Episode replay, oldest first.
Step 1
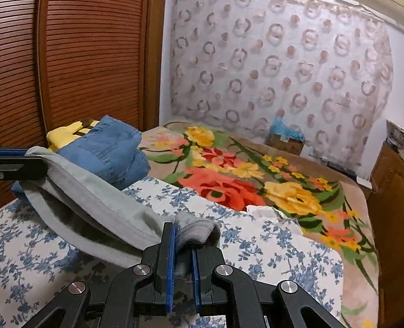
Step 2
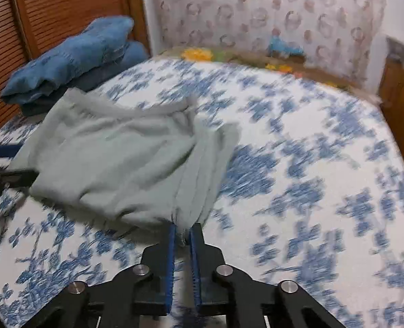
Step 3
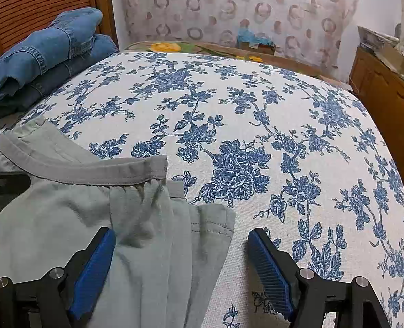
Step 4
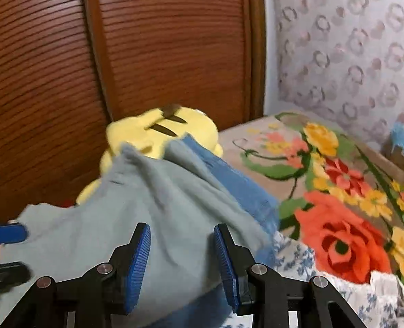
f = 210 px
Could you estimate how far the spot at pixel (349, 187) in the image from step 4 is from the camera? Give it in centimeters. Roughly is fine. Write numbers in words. Sixty-two centimetres.
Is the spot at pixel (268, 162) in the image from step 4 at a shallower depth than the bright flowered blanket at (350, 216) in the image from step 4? No.
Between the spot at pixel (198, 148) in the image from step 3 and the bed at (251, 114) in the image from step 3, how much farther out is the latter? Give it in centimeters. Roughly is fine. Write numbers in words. Four centimetres.
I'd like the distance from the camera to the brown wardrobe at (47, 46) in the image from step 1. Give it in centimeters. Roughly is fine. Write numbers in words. Fifty-eight centimetres.
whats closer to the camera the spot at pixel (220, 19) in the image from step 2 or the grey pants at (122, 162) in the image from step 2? The grey pants at (122, 162) in the image from step 2.
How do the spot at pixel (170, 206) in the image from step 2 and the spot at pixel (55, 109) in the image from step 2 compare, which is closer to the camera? The spot at pixel (170, 206) in the image from step 2.
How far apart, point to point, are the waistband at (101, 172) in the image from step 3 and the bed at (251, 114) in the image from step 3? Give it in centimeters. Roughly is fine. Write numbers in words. Sixteen centimetres.
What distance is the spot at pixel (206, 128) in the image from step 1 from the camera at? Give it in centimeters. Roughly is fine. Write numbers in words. One hundred forty-six centimetres.
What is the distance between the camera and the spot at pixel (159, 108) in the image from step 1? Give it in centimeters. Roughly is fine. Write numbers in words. Two hundred thirty-seven centimetres.
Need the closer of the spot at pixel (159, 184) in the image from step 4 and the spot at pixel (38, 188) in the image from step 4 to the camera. The spot at pixel (159, 184) in the image from step 4.
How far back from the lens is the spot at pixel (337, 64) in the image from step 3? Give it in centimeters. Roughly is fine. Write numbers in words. One hundred fifty-four centimetres.
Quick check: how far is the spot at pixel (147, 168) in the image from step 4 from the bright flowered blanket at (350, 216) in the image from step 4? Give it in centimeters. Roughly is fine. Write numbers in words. Sixty-three centimetres.
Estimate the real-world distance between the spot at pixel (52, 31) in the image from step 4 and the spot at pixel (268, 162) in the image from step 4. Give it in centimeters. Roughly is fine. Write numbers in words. Eighty-three centimetres.
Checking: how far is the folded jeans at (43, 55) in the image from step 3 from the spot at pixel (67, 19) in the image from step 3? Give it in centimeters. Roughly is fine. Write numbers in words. Twelve centimetres.
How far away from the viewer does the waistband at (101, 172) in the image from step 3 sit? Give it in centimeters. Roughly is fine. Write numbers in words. Thirteen centimetres.
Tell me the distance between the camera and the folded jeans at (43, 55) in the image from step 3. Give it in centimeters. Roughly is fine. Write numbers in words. Twenty-one centimetres.
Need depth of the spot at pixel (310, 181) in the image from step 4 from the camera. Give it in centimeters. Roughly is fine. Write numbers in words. Sixty-five centimetres.
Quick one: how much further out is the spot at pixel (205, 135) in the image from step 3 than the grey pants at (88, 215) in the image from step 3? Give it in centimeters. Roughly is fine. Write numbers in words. Seven centimetres.
